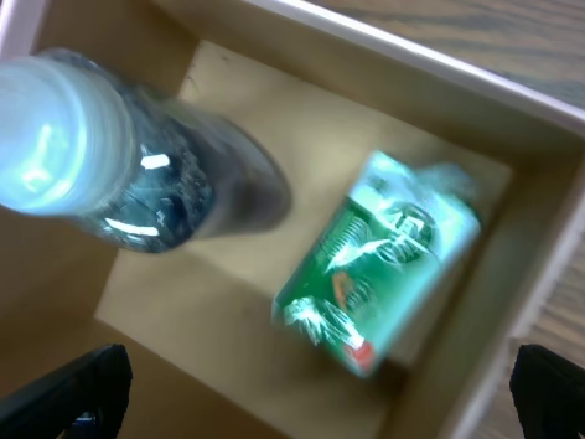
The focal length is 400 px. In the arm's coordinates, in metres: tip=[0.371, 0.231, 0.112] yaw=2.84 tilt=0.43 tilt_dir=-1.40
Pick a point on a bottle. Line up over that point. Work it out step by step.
Bottle: pixel (91, 153)
Where the gripper would land: (354, 292)
Offset right in the image ≈ -0.063 m
Offset up in the image ≈ 0.053 m
Image right, in the arm's axes = (cos(yaw), sin(yaw)) = (cos(2.84), sin(2.84)) = (-0.955, 0.297)
Image up, in the arm's axes = (-sin(yaw), cos(yaw)) = (-0.297, -0.955)
Move = offset right * image right + offset up * image up = -0.063 * (-0.955, 0.297) + 0.053 * (-0.297, -0.955) = (0.044, -0.069) m
New position = tip + move = (0.371, 0.231) + (0.044, -0.069) = (0.415, 0.162) m
Distance to move = sqrt(0.044^2 + (-0.069)^2) = 0.082 m
Lined up already (within 0.02 m)? 0.082 >= 0.02, so no
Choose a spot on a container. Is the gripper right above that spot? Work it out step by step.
Container: pixel (79, 287)
Where the gripper would land: (354, 292)
Offset right in the image ≈ -0.157 m
Offset up in the image ≈ -0.008 m
Image right, in the arm's axes = (cos(yaw), sin(yaw)) = (cos(2.84), sin(2.84)) = (-0.955, 0.297)
Image up, in the arm's axes = (-sin(yaw), cos(yaw)) = (-0.297, -0.955)
Move = offset right * image right + offset up * image up = -0.157 * (-0.955, 0.297) + (-0.008) * (-0.297, -0.955) = (0.152, -0.039) m
New position = tip + move = (0.371, 0.231) + (0.152, -0.039) = (0.523, 0.192) m
Distance to move = sqrt(0.152^2 + (-0.039)^2) = 0.157 m
Lined up (within 0.02 m)? 0.157 >= 0.02, so no
